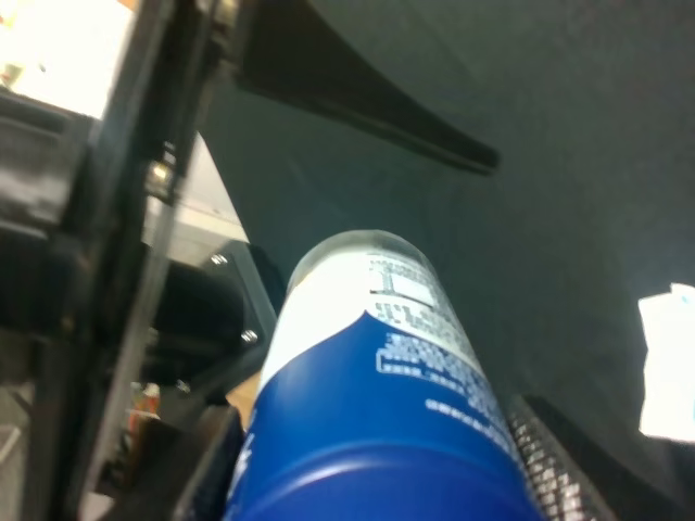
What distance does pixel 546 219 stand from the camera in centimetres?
44.3

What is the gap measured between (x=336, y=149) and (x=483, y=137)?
125mm

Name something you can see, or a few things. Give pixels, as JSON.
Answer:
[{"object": "bottle", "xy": [369, 369]}]

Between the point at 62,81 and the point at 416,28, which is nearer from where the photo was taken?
the point at 416,28

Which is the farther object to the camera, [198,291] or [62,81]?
[62,81]

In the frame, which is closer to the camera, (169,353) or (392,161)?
(169,353)

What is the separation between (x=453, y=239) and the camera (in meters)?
0.474

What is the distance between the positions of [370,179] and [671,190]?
0.694ft

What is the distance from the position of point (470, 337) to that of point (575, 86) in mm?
184

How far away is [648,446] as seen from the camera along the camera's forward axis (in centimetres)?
38.8

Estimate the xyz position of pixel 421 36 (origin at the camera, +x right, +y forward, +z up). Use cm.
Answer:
(5.6, 52.0, 17.6)

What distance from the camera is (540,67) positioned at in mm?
465

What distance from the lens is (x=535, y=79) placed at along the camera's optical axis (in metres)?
0.465

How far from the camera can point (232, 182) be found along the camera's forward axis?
0.590m

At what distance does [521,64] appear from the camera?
47.2 cm

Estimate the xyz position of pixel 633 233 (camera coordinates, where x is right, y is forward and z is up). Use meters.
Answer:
(0.176, 0.414, 0.017)

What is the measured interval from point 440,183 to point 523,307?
11.1cm

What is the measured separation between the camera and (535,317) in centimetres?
43.5
